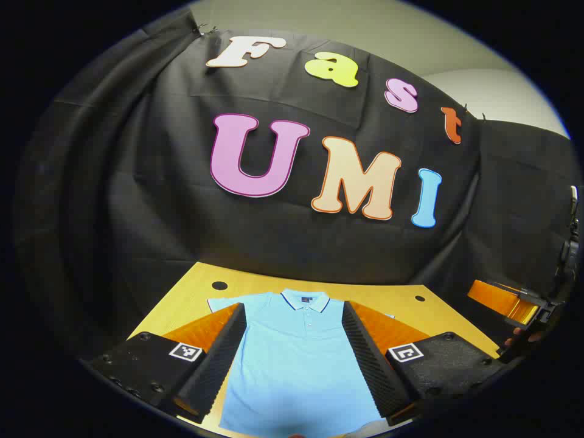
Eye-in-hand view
The distance from the camera to the wooden table at column 194, row 286 is 529 millimetres.
The range from the camera to the spot at pixel column 351, row 132 is 625 millimetres.
Measured from the camera, the light blue polo shirt at column 297, row 365 is 313 millimetres away.
Seen from the camera, the spot at pixel column 298, row 244 lies at a depth of 684 millimetres.
The spot at pixel column 316, row 311 appears at a camera distance of 534 millimetres.
The z-distance from the camera to the spot at pixel column 328, row 174 is 641 millimetres.
